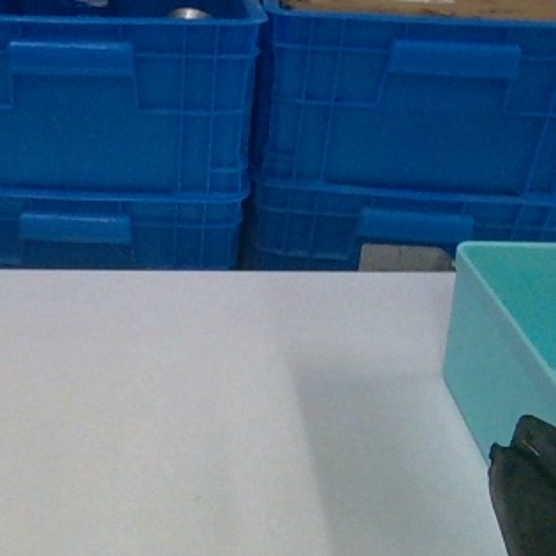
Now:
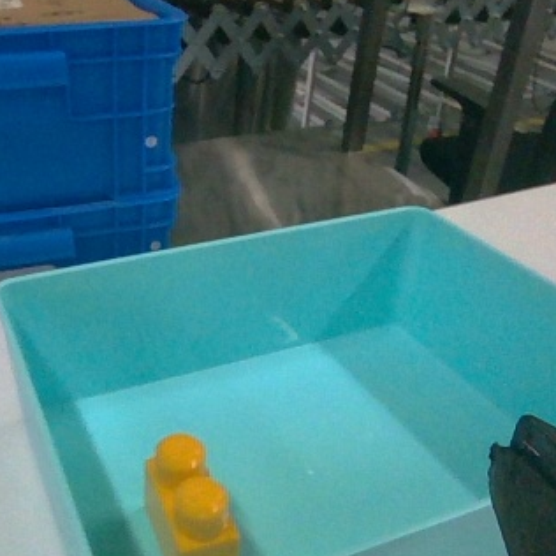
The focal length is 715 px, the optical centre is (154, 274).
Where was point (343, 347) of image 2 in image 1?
out of view
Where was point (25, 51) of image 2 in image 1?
[479, 42]
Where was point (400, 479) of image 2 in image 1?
out of view
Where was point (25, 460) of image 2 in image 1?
[447, 406]
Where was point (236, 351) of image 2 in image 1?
out of view
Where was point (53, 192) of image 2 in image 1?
[463, 179]
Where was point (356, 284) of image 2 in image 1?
out of view
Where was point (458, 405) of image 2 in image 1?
out of view
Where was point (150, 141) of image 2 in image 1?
out of view
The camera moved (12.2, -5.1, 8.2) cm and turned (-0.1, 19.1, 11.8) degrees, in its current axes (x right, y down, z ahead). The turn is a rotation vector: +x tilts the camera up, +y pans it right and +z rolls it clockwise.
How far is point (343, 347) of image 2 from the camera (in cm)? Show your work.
Match in image 1: out of view, so can't triangulate
Estimated depth ≈ 53.0 cm
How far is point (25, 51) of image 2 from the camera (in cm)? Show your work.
Match in image 1: (479, 42)
Lens distortion: small
With the camera's turn undone = (479, 42) rotated by (0.1, -19.1, -11.8) degrees = (174, 25)
Parallax in x = 174 - 25 = 149 px
Pixels from centre = 174 - 154 = 20 px
Depth = (focal length * move right - pixels from centre * move ahead) / parallax = (715 * 12.2 - 20 * 8.2) / 149 = (8723 - 164) / 149 = 8559 / 149 = 57.4 cm
